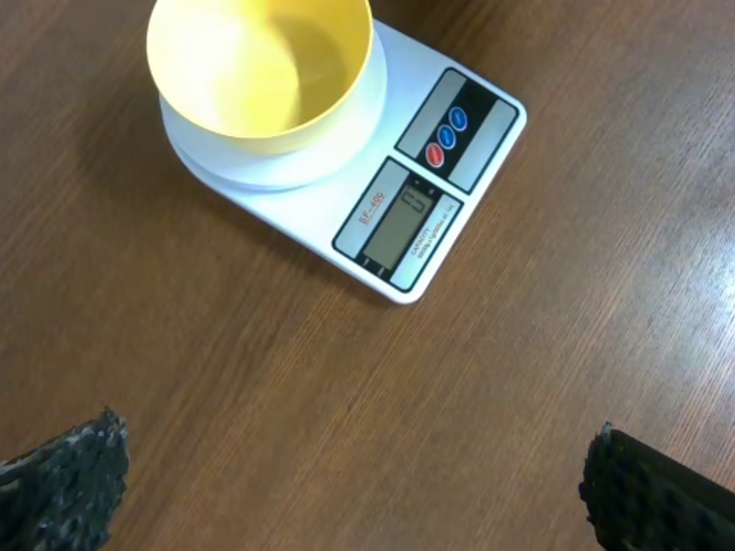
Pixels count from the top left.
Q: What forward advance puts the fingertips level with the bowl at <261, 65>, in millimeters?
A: 256 millimeters or so.
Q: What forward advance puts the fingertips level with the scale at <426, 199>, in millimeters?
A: 224 millimeters or so.
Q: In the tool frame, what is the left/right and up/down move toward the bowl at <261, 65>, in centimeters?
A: Aligning the claw with the bowl at <261, 65> in the end effector's frame takes 6.2 centimeters to the left and 5.5 centimeters up.
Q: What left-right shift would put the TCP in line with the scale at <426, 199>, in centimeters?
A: Roughly 3.9 centimeters to the right.
